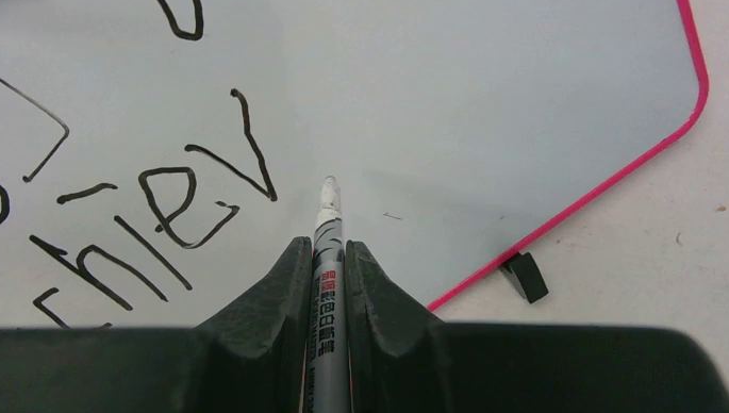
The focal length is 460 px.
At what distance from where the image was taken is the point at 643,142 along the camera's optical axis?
272 mm

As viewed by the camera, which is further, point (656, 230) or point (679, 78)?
point (656, 230)

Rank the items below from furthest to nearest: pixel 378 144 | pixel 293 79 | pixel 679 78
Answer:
1. pixel 679 78
2. pixel 378 144
3. pixel 293 79

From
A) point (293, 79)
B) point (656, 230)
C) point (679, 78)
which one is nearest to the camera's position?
point (293, 79)

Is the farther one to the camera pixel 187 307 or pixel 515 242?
pixel 515 242

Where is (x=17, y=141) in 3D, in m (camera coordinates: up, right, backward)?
(0.027, -0.146, -0.184)

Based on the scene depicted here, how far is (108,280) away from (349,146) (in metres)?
0.136

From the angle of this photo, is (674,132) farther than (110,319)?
Yes

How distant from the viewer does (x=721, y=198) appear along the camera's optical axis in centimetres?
28.2

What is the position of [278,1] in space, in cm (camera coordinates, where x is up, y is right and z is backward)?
(8.6, -3.6, -18.8)

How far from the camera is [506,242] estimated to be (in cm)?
27.3

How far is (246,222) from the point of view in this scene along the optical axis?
22.6 centimetres

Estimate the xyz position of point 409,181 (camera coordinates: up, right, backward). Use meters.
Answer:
(0.013, 0.023, -0.239)

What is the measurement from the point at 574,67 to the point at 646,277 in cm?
13.4

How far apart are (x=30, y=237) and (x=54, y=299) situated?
35mm

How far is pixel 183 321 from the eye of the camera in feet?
0.790

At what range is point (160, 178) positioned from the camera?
0.206 m

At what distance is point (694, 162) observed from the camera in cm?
28.8

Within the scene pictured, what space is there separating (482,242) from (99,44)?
21.4cm

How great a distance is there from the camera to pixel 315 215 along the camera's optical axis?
23.4cm

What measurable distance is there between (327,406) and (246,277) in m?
0.163

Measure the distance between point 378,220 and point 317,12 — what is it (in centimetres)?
10.7

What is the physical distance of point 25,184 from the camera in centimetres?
19.2
